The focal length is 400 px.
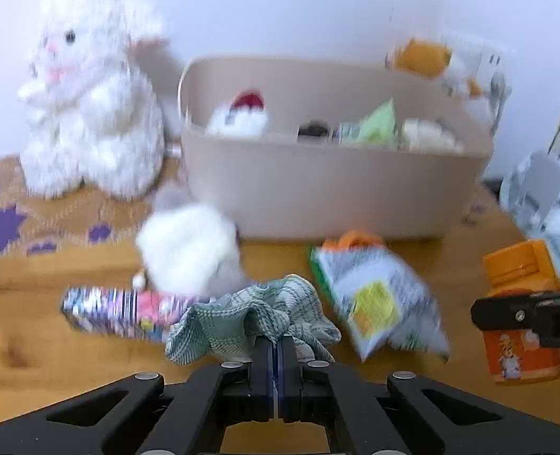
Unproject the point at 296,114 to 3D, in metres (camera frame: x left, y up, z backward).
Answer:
(-0.020, 0.138, -0.472)

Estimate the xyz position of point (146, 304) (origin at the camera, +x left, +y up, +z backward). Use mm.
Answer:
(90, -51, -252)

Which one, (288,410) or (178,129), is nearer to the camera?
(288,410)

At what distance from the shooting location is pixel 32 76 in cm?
39.0

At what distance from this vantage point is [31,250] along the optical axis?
1.069 feet

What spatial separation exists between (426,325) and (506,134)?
566mm

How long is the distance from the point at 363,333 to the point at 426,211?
0.505 ft

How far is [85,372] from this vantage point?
0.248 m

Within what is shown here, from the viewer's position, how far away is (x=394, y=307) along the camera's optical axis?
0.831 feet

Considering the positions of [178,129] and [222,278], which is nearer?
[222,278]

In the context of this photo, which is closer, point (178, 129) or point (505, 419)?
point (505, 419)

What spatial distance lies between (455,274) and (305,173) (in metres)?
0.188

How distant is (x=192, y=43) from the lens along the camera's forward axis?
0.429m

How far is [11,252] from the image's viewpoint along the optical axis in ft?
1.052

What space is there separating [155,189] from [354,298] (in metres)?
0.249

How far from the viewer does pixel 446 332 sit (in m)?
0.309

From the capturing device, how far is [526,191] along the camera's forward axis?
0.521 m

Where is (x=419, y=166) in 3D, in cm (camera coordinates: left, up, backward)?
(-11.4, 5.1, -30.6)

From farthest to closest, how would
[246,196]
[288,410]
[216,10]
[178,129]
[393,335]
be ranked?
1. [178,129]
2. [216,10]
3. [246,196]
4. [393,335]
5. [288,410]

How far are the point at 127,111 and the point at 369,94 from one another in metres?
0.287

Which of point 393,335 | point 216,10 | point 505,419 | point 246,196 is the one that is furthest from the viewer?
point 216,10

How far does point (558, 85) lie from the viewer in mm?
593

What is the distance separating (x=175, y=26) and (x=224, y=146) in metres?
0.236
